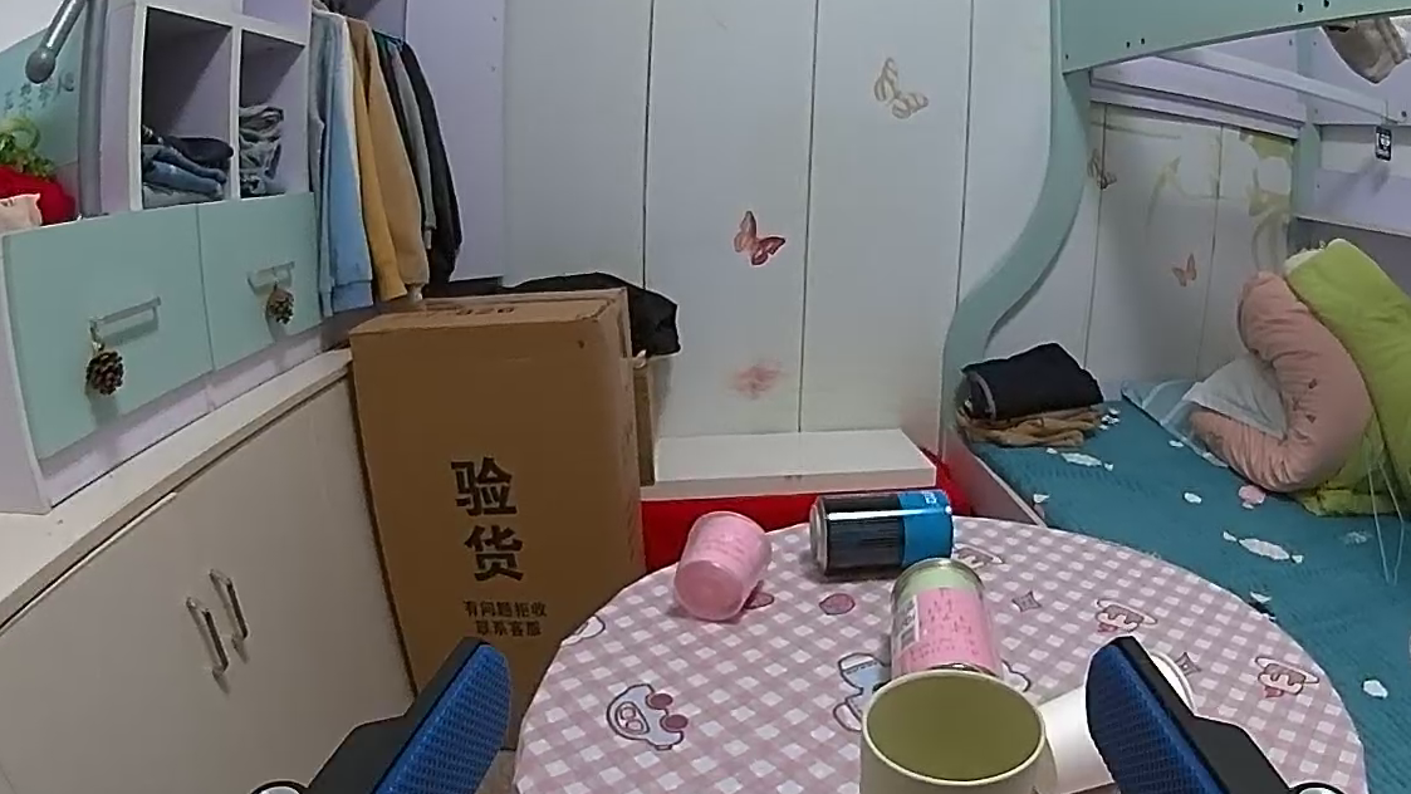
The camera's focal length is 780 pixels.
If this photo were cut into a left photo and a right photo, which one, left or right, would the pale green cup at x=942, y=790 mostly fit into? right
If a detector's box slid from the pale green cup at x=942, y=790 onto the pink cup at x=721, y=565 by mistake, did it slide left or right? left
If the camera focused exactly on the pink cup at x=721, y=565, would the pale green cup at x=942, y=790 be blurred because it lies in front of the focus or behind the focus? in front of the focus
